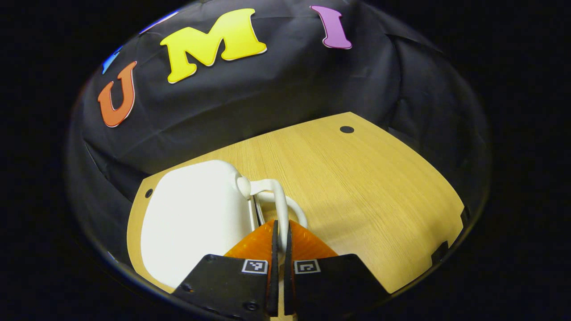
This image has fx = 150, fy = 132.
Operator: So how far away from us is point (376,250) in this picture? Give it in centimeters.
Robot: 18.1
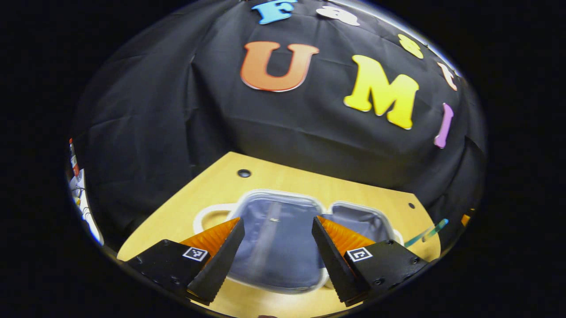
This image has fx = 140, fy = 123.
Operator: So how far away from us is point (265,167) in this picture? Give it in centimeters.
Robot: 56.5
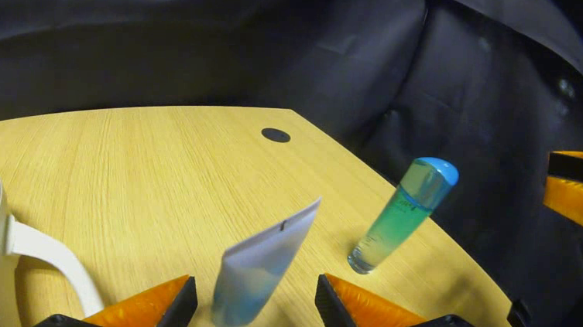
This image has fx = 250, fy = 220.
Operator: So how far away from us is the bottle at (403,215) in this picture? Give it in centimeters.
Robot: 18.3
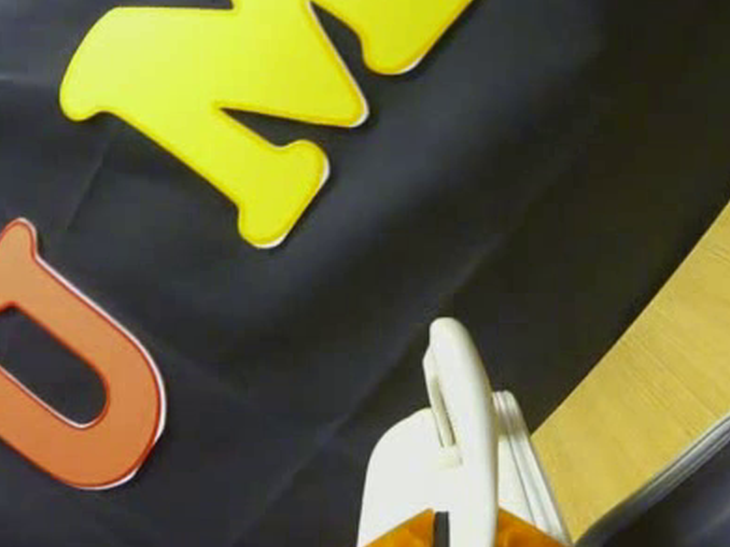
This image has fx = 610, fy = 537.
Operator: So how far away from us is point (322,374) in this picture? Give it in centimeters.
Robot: 58.2
